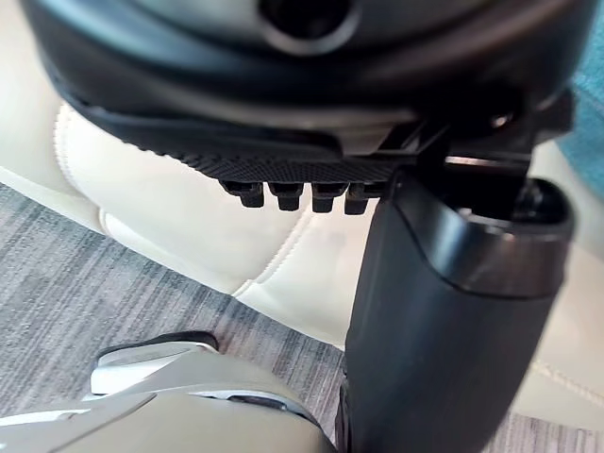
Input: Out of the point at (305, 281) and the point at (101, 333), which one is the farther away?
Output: Checking the point at (305, 281) against the point at (101, 333), the farther from the camera turns out to be the point at (101, 333).
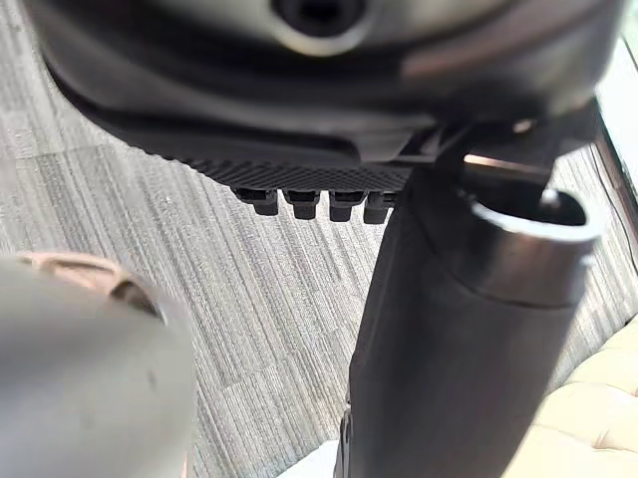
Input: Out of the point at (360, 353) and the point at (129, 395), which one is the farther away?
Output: Checking the point at (360, 353) against the point at (129, 395), the farther from the camera turns out to be the point at (129, 395).
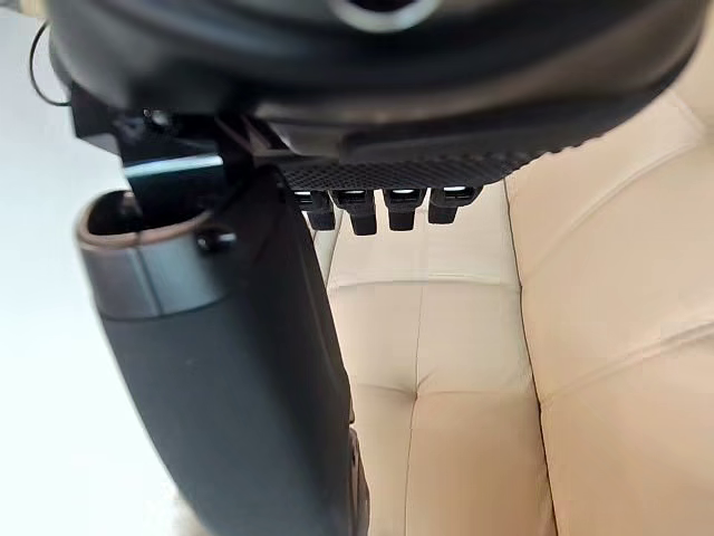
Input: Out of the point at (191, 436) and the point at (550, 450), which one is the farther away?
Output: Checking the point at (191, 436) against the point at (550, 450), the farther from the camera turns out to be the point at (550, 450).
